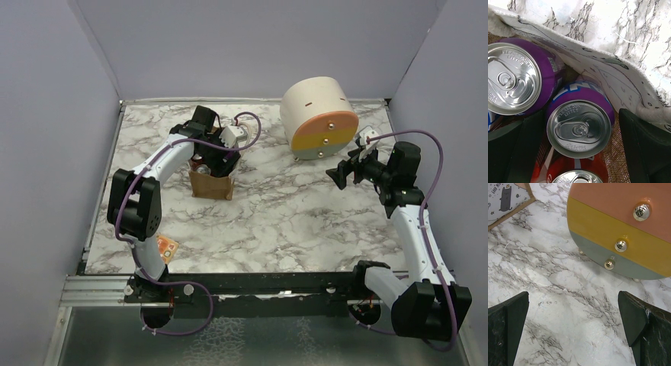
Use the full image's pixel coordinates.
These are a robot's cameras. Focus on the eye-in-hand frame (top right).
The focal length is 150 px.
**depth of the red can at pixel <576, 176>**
0.138 m

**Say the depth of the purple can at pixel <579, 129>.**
0.123 m

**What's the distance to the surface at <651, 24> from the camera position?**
0.211 m

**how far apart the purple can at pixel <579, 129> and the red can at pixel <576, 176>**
0.052 m

